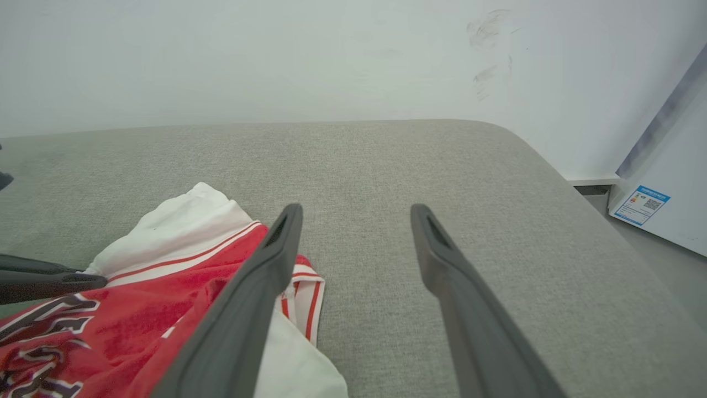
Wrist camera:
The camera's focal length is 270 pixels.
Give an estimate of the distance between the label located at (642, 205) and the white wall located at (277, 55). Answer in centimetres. 94.3 cm
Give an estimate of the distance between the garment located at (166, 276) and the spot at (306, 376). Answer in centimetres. 13.1 cm
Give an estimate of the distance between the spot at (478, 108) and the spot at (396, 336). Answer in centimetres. 59.5 cm
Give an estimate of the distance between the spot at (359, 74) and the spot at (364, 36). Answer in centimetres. 7.2 cm
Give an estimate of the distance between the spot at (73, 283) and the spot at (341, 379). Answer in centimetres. 19.7 cm
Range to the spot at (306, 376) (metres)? 0.148 m
